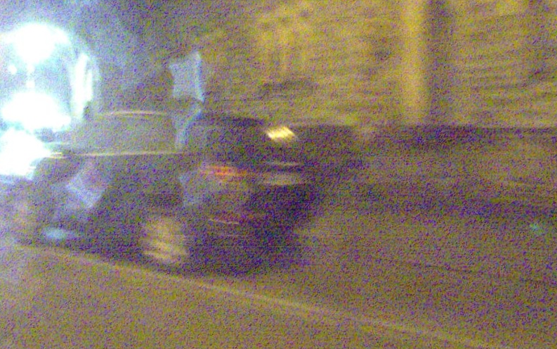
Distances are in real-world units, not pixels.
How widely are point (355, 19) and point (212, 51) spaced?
792 centimetres

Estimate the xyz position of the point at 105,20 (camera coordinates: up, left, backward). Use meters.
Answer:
(6.04, 7.00, -27.44)

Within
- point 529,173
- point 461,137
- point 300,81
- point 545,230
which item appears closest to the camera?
point 545,230

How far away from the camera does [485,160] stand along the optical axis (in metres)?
12.4

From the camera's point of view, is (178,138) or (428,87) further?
(428,87)

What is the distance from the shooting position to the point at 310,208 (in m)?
7.09

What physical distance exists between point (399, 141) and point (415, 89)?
9.36 ft

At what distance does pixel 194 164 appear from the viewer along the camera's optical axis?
21.5 feet

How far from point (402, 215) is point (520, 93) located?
3247 millimetres

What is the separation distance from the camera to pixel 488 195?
12.2 metres

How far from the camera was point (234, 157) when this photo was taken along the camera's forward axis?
6.74 meters

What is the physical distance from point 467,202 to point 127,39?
64.6ft

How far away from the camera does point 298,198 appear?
6933 mm

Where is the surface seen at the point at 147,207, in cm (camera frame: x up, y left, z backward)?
(-32, 134, -706)

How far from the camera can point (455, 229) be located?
8941mm

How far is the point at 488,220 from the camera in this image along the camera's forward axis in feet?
31.6

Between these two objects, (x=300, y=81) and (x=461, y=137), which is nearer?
(x=461, y=137)

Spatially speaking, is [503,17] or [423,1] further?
[423,1]

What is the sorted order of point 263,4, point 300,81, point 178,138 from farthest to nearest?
point 263,4 → point 300,81 → point 178,138

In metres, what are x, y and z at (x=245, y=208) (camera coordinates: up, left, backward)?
(-0.32, 0.33, -6.91)

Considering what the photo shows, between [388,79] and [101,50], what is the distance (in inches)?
642

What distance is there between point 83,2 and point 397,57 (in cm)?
1682

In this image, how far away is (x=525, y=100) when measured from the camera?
37.7ft
